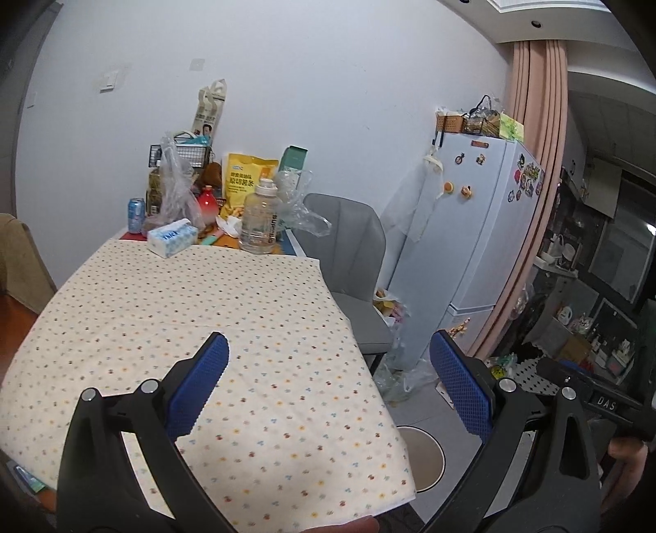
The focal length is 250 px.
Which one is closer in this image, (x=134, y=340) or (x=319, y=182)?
(x=134, y=340)

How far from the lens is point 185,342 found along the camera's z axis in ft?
1.198

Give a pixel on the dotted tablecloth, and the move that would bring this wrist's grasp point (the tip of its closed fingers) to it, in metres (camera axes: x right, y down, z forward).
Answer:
(196,302), offset (-0.274, 0.048, 0.339)

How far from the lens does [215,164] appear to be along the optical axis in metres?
0.978

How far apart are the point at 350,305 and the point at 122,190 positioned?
4.205 ft

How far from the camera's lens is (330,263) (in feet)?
4.083

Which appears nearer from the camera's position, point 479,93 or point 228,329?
point 228,329

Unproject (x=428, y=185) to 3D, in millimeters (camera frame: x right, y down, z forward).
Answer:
(559, -431, 1275)

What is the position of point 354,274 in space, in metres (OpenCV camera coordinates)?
(0.133, 0.055, 1.273)

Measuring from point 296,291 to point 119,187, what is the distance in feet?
3.463

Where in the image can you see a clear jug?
[262, 217]

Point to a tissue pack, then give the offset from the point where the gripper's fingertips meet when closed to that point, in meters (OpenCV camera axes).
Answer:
(170, 237), offset (-0.424, -0.105, 0.454)

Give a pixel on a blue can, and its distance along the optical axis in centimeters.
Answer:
(136,213), 63.0 centimeters

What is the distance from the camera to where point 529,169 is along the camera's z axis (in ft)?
2.877

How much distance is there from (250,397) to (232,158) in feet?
2.768

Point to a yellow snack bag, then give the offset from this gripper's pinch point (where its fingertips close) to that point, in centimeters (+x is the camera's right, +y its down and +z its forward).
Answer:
(245, 179), offset (-31.1, -35.0, 75.3)

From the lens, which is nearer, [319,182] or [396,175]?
[319,182]

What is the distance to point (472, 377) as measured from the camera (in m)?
0.074

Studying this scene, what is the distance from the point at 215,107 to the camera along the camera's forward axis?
0.813 meters

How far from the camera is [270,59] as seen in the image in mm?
856

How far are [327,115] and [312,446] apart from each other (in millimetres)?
1236

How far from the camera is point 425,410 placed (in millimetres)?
1170
